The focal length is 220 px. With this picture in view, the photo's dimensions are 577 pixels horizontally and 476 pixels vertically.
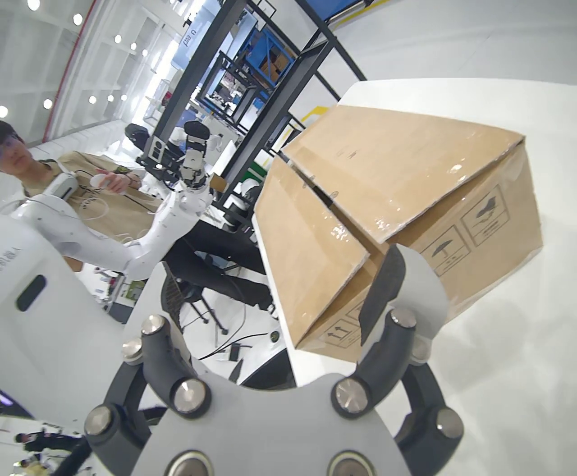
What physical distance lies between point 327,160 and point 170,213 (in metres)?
0.536

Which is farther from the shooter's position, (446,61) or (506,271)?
(446,61)

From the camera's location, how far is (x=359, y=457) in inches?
1.82

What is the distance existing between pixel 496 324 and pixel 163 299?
12.10 inches

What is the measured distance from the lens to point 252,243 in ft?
4.451

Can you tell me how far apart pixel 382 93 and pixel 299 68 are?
51.2cm

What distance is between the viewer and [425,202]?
0.147 m

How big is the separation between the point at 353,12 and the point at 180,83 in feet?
11.166

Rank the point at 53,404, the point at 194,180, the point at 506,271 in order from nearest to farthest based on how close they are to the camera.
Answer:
the point at 506,271
the point at 53,404
the point at 194,180

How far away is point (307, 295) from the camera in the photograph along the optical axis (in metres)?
0.205

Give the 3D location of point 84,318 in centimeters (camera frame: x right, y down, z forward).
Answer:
(-34.7, 13.4, 38.4)

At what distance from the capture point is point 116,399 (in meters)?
0.069

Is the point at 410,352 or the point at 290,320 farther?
the point at 290,320

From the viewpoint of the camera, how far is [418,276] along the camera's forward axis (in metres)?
0.078

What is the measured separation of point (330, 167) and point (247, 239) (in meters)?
1.121

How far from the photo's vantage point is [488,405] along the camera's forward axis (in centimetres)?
19.1

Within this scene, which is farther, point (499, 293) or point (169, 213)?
point (169, 213)

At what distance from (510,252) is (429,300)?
202 mm

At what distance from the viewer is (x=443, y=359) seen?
237mm

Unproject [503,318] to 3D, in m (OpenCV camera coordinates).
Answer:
(0.234, 0.078, 0.208)

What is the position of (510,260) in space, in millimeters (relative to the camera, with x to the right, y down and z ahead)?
(230, 16, 197)

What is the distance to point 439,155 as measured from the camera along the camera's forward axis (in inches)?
6.21

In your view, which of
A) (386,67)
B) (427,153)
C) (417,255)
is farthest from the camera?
(386,67)
